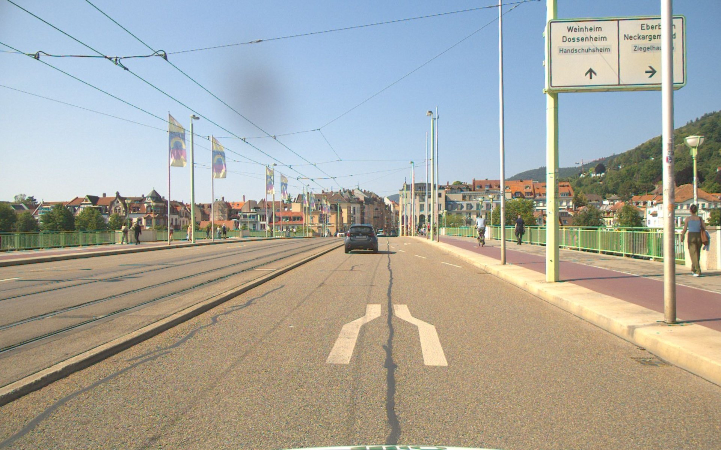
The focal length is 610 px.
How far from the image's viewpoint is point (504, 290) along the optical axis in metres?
14.1

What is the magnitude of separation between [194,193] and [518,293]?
144ft

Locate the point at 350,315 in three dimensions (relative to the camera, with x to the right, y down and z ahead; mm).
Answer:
(-270, 1515, 10204)

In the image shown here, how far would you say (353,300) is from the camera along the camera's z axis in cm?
1230

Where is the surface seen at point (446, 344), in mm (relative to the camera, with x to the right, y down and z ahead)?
(1033, 1516, 7826)

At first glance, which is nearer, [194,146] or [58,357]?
[58,357]

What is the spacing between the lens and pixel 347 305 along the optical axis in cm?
1145

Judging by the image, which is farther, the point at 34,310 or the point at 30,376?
the point at 34,310

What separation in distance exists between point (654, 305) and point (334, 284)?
25.9 feet

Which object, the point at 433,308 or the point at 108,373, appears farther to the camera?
the point at 433,308

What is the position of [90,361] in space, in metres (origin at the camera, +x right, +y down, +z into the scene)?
(-2.98, 1.44, 6.53)

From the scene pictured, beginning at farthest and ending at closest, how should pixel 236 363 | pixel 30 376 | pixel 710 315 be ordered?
pixel 710 315 → pixel 236 363 → pixel 30 376

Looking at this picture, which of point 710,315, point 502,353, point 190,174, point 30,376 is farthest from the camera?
point 190,174

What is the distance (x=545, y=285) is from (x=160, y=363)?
8.96 m

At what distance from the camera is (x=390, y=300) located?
12546 millimetres

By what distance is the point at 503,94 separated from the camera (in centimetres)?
2044

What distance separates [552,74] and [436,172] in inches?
1290

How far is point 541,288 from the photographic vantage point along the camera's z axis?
13.1m

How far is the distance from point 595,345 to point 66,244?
132 ft

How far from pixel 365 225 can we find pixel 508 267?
1399 cm

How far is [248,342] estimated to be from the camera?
7925 millimetres

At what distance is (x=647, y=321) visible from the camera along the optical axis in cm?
841

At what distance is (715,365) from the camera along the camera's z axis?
611 cm
